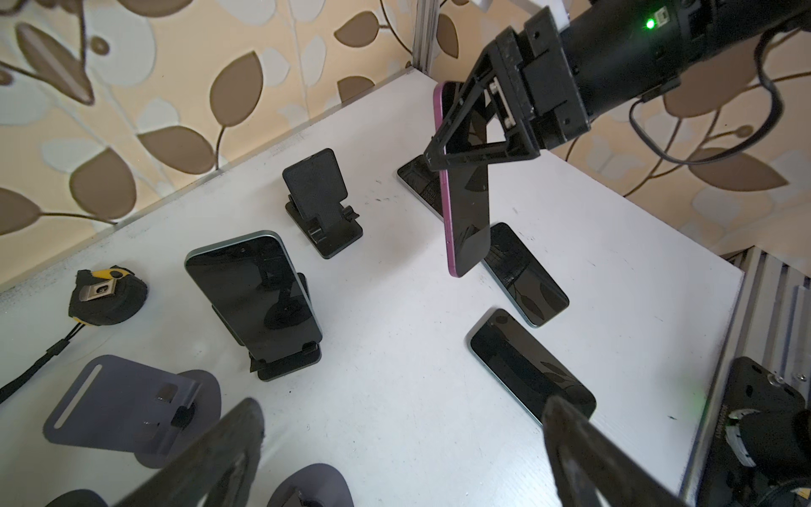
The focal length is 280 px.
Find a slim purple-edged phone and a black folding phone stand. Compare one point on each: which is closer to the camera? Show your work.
Slim purple-edged phone: pixel (467, 228), depth ~ 25.1 cm
Black folding phone stand: pixel (322, 202), depth ~ 36.9 cm
Depths: 25.1 < 36.9
Closer: slim purple-edged phone
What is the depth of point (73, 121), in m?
0.337
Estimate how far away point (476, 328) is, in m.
0.367
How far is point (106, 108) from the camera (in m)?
0.351
